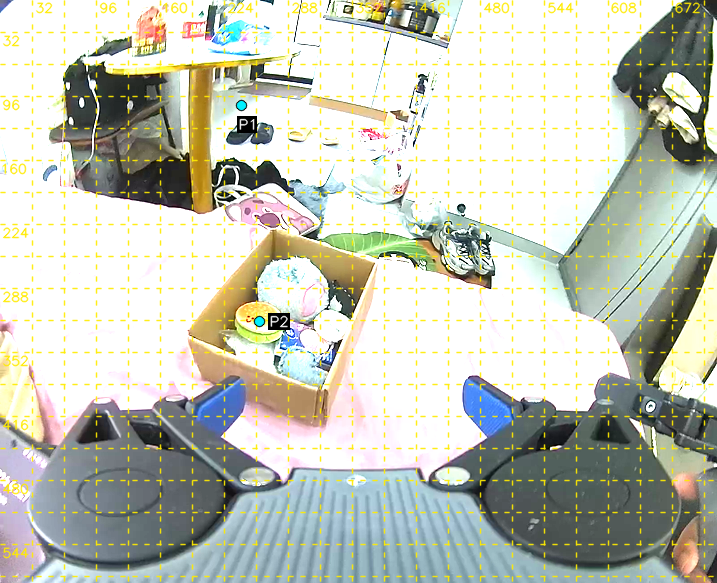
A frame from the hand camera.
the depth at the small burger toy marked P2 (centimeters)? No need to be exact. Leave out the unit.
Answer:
36
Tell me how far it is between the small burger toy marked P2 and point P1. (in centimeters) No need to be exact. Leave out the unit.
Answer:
237
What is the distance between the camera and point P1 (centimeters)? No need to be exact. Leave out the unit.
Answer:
207
